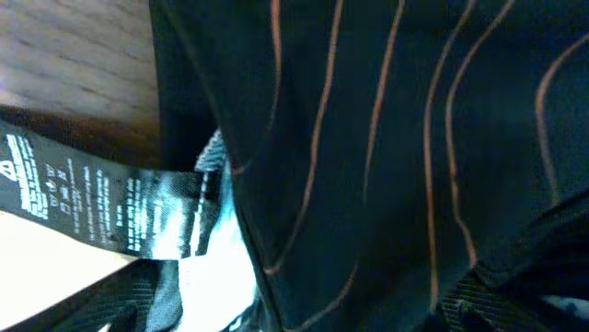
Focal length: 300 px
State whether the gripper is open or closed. Can't tell from this view
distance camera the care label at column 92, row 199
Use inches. Approximately 2.9 inches
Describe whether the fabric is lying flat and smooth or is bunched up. The fabric is bunched up, with folds and creases.
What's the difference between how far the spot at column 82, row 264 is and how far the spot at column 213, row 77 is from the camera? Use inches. Approximately 1.2 inches
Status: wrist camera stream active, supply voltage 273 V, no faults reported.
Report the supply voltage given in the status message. 273 V
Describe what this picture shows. A close-up of dark fabric with thin orange-brown stripes, with a dark tag covered in pale printed text sticking out to the left, and a brown wood-like surface at the upper left.
